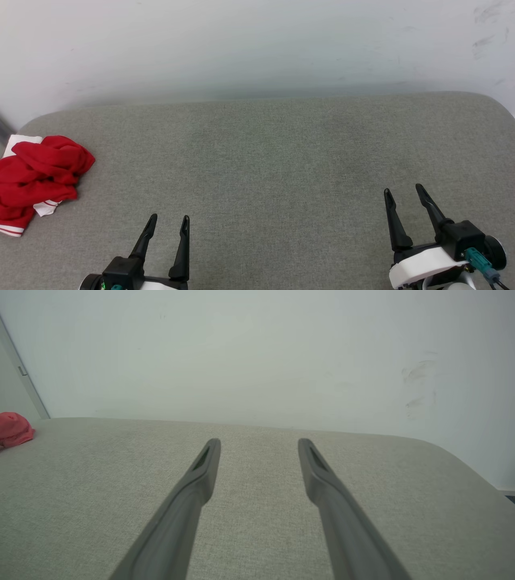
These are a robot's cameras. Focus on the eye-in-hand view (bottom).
> Could you estimate how far pixel (347,350) is from the camera?
53 cm
> depth of pixel (58,370)
69 cm
> Pixel (157,332) and pixel (423,565): which one is nearer to the camera?
pixel (423,565)
> If I'm looking through this camera, how far away is pixel (319,478)?
8 cm
